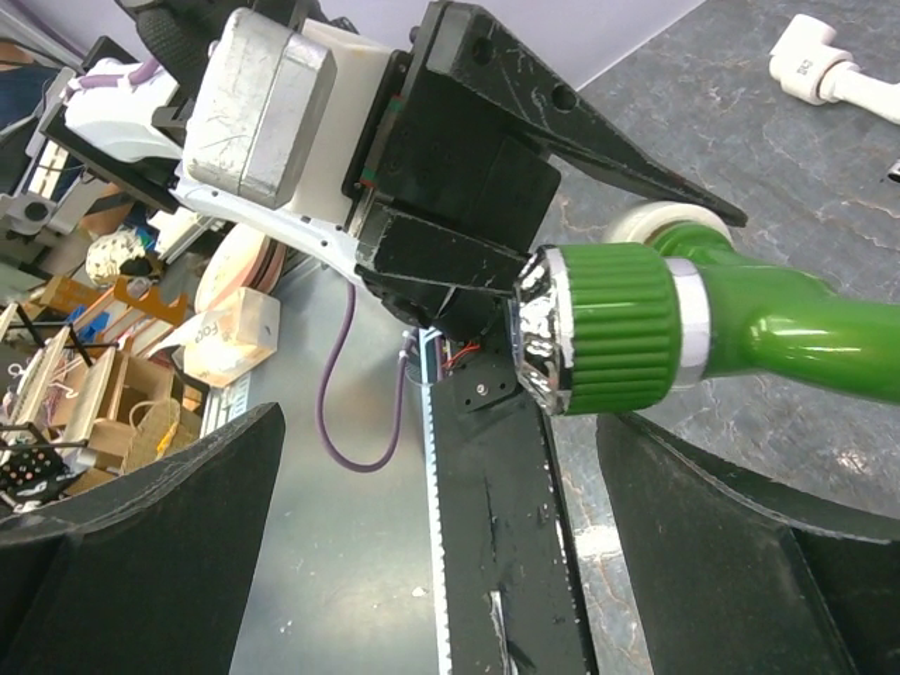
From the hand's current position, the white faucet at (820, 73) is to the right.
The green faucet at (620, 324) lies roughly 6.0 centimetres from the fingertips.
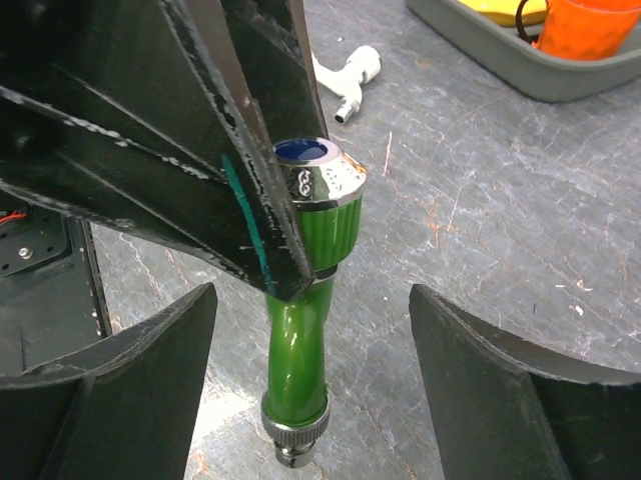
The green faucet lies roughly 6.0 centimetres from the fingertips.
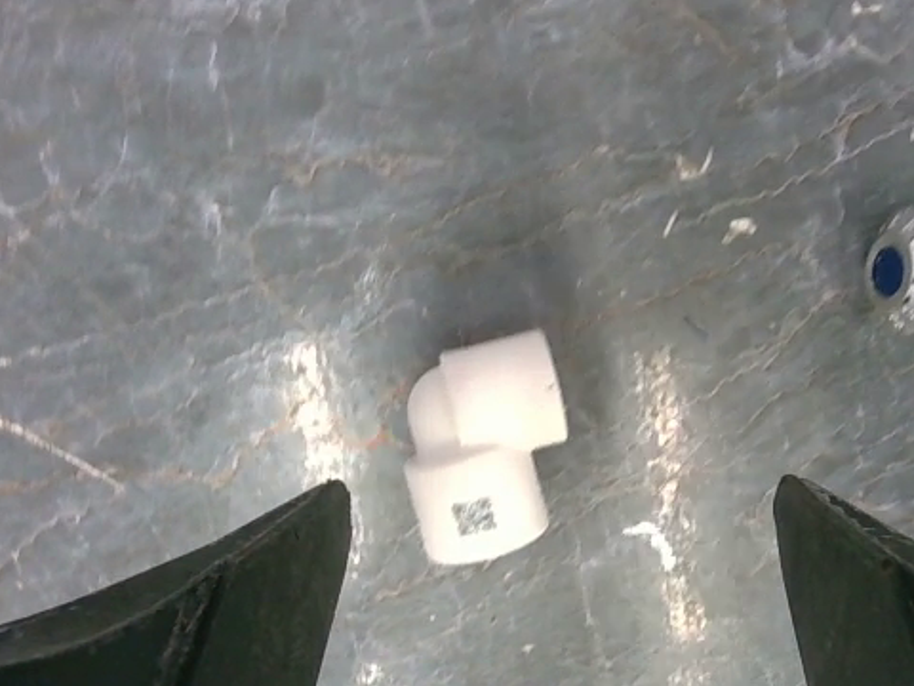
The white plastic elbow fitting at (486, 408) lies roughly 6.2 centimetres from the fingertips.
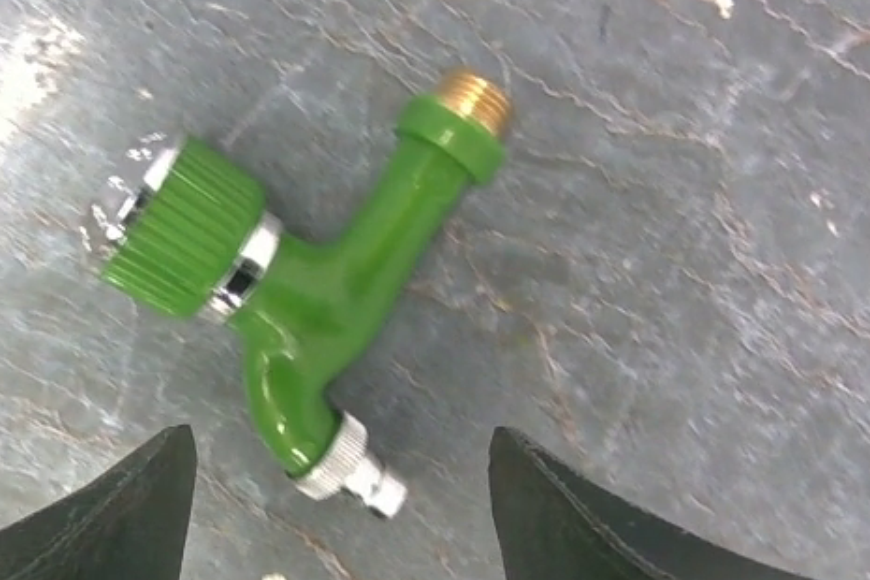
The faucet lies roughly 5.3 centimetres from the fingertips.
